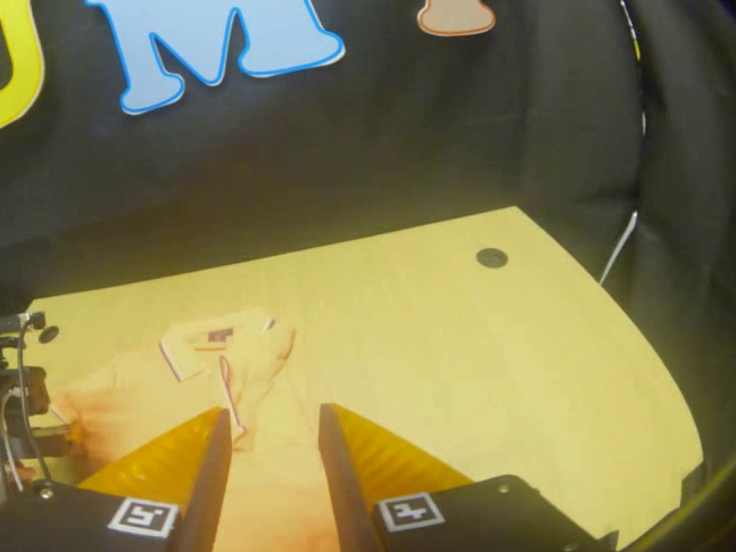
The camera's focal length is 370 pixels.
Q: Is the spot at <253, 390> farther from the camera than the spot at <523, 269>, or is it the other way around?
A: spot at <523, 269>
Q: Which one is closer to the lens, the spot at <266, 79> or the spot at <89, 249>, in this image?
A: spot at <266, 79>
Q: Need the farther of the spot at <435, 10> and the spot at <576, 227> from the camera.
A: spot at <576, 227>
